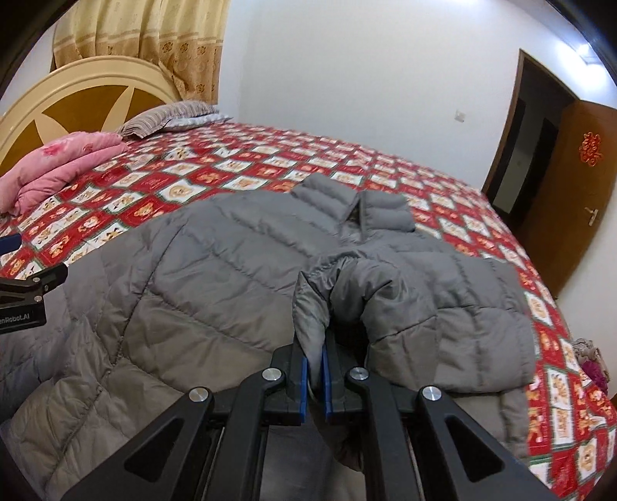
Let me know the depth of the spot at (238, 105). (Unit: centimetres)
188.8 centimetres
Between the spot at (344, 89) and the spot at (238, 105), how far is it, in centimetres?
104.5 centimetres
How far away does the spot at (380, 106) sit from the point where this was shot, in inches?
64.5 inches
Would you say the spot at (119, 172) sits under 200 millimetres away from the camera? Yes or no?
no
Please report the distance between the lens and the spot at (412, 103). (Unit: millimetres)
1522 millimetres
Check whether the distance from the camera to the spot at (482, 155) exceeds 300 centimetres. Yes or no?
no
